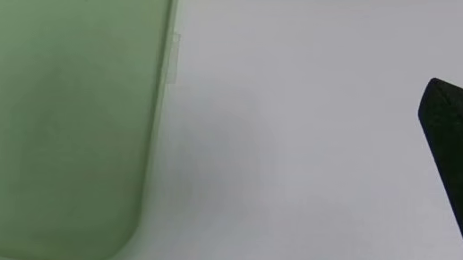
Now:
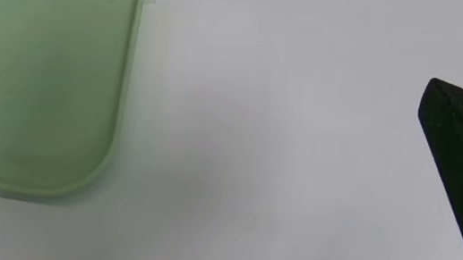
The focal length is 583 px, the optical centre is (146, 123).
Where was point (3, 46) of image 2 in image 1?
[33, 125]
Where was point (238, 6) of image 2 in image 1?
[256, 83]
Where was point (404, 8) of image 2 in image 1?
[414, 82]
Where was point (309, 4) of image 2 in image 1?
[323, 79]
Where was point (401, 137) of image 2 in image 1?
[416, 208]
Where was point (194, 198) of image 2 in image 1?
out of view
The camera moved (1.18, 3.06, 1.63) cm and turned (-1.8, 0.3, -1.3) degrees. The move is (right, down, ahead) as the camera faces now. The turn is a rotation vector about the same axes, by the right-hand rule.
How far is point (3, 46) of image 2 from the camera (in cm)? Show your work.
In image 1: (33, 125)
Lens distortion: small
With the camera's turn undone = (33, 125) rotated by (1.8, -0.3, 1.3) degrees = (30, 104)
Disparity in y = 104 - 46 = 58 px
Pixels from centre = 104 - 123 = -19 px
Depth = (focal length × move down - pixels from centre × move ahead) / disparity = (583 × 3.06 - (-19) × 1.63) / 58 = (1783.98 - (-30.97)) / 58 = 1814.95 / 58 = 31.3 cm
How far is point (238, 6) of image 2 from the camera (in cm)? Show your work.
In image 1: (256, 83)
Lens distortion: small
With the camera's turn undone = (256, 83) rotated by (1.8, -0.3, 1.3) degrees = (254, 67)
Disparity in y = 67 - 6 = 61 px
Pixels from centre = 67 - 123 = -56 px
Depth = (focal length × move down - pixels from centre × move ahead) / disparity = (583 × 3.06 - (-56) × 1.63) / 61 = (1783.98 - (-91.28)) / 61 = 1875.26 / 61 = 30.7 cm
